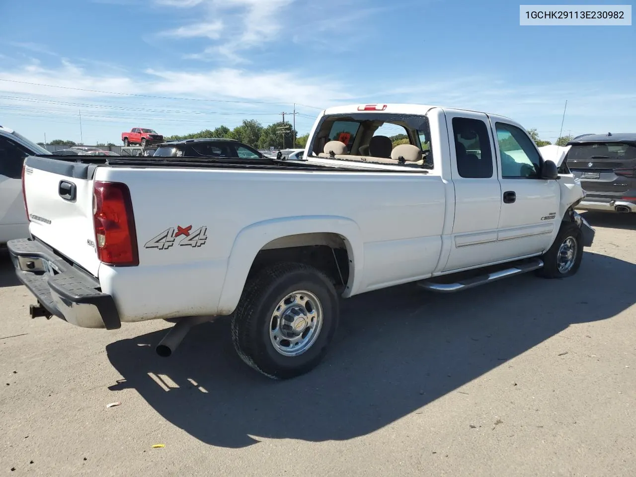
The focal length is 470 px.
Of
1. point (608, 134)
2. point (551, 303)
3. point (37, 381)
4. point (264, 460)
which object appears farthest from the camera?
point (608, 134)

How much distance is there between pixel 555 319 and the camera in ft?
15.6

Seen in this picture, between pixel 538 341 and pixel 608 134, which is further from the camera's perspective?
pixel 608 134

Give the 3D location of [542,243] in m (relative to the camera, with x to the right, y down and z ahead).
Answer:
(2.68, 0.06, 5.60)

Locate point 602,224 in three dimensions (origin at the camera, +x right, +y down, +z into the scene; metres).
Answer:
(6.60, -0.32, 10.87)

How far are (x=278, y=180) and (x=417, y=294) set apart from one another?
2941mm

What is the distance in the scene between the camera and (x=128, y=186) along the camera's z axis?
2.50 meters

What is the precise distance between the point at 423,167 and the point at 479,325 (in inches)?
63.8

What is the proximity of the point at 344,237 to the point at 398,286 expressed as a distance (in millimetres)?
2513

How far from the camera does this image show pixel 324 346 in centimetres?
356

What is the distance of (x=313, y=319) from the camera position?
353 centimetres

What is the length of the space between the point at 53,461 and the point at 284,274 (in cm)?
167

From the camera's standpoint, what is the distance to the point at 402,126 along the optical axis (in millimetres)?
5703

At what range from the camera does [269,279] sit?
3170 millimetres

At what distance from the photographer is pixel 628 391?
3367 millimetres

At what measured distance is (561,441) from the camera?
277cm

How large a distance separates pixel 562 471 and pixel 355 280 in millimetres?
1796

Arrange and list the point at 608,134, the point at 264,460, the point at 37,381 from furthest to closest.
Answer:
1. the point at 608,134
2. the point at 37,381
3. the point at 264,460

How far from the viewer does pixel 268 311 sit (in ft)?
10.4

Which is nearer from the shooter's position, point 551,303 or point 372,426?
point 372,426

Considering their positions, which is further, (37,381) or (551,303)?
(551,303)

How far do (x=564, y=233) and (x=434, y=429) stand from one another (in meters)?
4.11

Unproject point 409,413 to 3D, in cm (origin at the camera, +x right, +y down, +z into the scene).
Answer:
(59, 113, 304)
